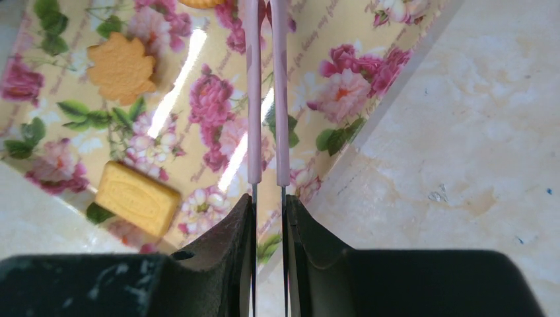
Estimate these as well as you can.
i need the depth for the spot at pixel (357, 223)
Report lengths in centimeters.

Roughly 18.8cm.

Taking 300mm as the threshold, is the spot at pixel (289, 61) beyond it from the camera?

no

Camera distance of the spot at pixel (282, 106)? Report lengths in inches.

The camera is 5.1in from the spot at pixel (282, 106).

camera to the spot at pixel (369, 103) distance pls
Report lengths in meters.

I'd say 0.167m.

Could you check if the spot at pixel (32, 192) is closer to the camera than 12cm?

no

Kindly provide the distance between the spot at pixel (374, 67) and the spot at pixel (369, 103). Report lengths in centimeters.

Roughly 2.0cm.

